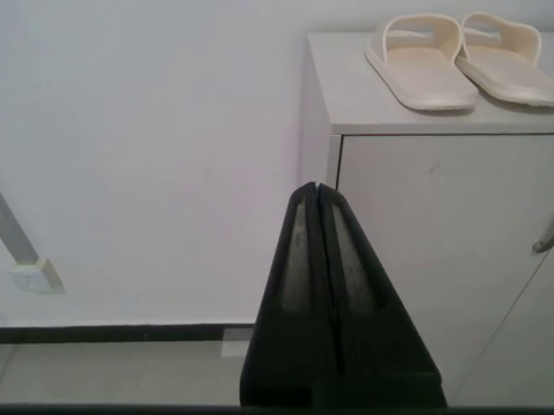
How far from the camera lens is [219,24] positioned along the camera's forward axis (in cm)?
46.8

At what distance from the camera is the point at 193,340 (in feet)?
2.784

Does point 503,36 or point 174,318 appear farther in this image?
point 174,318

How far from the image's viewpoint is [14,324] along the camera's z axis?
80.6 centimetres

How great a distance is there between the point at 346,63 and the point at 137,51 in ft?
0.909

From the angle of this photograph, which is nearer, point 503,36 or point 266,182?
point 503,36

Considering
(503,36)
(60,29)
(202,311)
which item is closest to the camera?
(503,36)

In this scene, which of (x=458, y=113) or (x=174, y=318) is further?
(x=174, y=318)

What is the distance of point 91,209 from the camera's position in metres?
0.624

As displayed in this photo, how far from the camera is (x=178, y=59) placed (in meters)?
0.489

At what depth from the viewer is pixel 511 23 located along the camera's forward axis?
1.114ft

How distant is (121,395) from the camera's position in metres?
0.757

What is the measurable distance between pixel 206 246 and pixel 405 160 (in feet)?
1.525

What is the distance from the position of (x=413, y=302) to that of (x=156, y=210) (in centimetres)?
42.7

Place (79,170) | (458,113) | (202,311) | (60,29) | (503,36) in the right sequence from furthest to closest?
1. (202,311)
2. (79,170)
3. (60,29)
4. (503,36)
5. (458,113)

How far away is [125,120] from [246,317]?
18.85 inches

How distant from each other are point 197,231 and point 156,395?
0.379m

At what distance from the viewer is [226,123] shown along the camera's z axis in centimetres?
53.9

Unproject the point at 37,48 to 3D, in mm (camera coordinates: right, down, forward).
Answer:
(-299, -198, 474)

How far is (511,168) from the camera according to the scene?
299mm

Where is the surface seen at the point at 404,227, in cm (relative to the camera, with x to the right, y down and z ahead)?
(11.3, 1.8, 33.1)

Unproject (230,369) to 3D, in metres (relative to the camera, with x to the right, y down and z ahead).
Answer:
(-0.102, 0.351, 0.809)

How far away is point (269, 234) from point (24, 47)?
0.433 m
